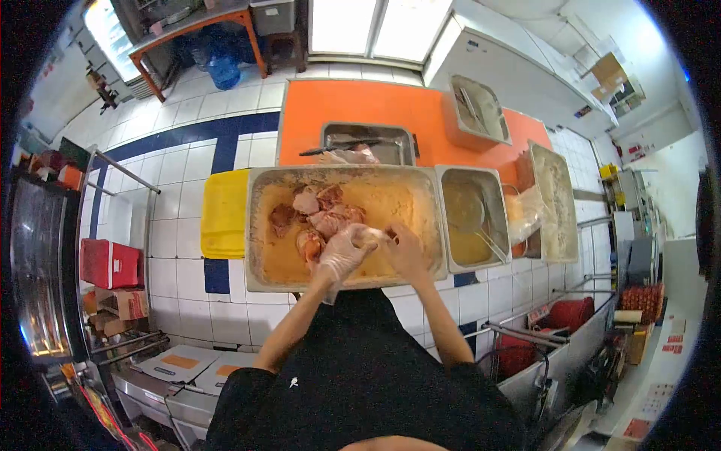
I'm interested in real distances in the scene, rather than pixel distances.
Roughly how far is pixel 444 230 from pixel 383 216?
0.214m

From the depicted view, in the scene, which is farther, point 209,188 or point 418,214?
point 209,188

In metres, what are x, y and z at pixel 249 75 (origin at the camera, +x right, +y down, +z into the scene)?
(-0.978, -1.300, 1.538)

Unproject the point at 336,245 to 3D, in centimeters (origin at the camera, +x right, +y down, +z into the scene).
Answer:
(-5.2, 4.3, 47.3)

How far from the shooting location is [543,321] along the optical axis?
1.500 metres

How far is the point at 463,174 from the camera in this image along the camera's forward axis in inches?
29.11

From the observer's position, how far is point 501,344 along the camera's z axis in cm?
129.3

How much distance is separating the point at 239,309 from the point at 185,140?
4.627ft

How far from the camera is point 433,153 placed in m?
0.822

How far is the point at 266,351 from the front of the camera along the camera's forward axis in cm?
35.2

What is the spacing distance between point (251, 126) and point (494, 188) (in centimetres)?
173.2

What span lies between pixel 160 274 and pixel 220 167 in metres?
0.947

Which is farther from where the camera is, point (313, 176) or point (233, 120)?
point (233, 120)

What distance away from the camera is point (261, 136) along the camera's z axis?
1521 mm

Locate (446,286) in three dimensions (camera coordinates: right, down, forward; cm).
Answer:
(62.7, 46.6, 160.0)

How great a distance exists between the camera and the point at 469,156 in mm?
849

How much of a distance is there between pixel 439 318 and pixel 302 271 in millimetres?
410

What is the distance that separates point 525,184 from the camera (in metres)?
0.825

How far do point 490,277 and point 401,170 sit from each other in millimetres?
1459

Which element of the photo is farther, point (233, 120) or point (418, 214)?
point (233, 120)

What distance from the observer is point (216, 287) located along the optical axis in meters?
1.285

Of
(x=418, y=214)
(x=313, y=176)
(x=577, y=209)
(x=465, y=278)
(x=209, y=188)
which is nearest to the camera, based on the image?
(x=313, y=176)

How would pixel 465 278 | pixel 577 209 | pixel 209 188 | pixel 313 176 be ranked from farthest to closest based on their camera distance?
pixel 577 209 > pixel 465 278 > pixel 209 188 > pixel 313 176
